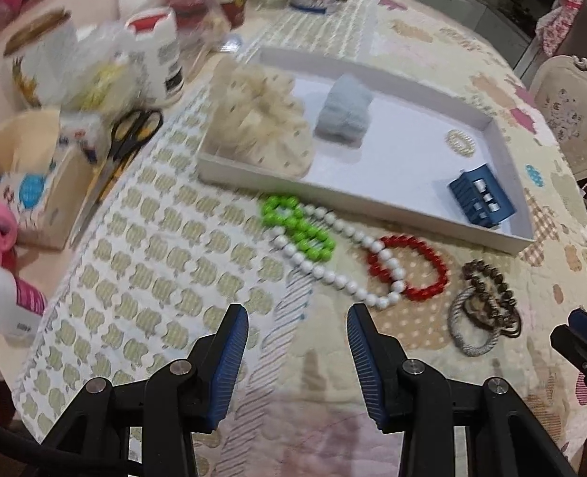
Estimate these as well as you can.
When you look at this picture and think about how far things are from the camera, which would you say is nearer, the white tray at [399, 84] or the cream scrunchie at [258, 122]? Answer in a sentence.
The cream scrunchie is closer.
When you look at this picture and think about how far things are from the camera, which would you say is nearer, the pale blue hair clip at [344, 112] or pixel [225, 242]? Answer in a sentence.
Pixel [225, 242] is closer.
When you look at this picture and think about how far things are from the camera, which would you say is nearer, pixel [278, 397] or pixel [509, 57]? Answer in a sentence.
Pixel [278, 397] is closer.
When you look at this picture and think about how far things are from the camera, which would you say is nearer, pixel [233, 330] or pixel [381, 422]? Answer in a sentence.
Pixel [381, 422] is closer.
